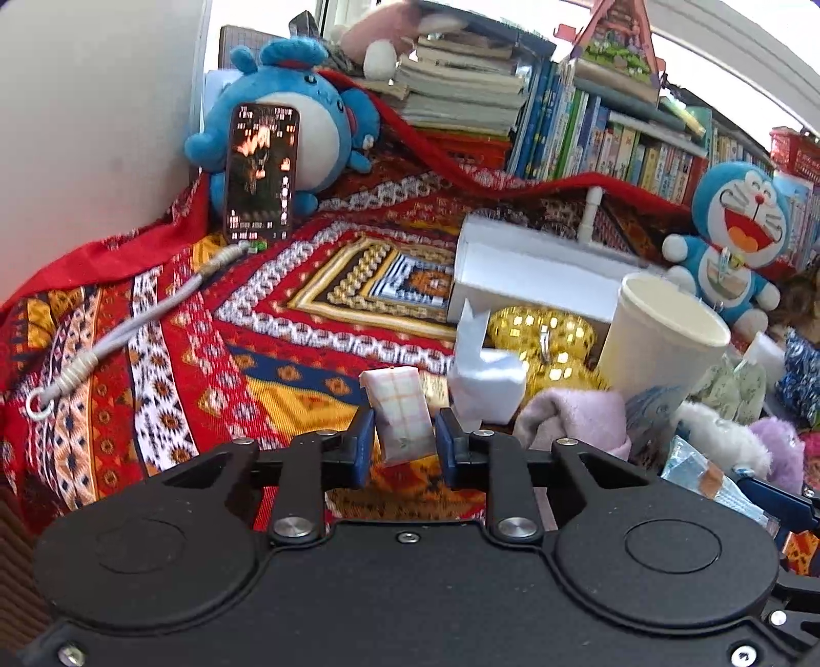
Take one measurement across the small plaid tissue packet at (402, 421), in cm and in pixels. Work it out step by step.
Physical size ≈ 3.7 cm
Endpoints: (387, 368), (413, 460)
Size in pixels = √((413 − 387)² + (460 − 368)²) = 96 px
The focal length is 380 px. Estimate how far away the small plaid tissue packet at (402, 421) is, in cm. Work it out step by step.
Depth = focal length × physical size ÷ size in pixels = 380 × 3.7 ÷ 96 = 14.6 cm
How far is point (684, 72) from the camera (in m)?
0.535
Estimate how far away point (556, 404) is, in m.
0.166
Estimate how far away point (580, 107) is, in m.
0.500
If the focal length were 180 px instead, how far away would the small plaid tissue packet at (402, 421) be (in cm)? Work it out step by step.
Depth = focal length × physical size ÷ size in pixels = 180 × 3.7 ÷ 96 = 6.9 cm
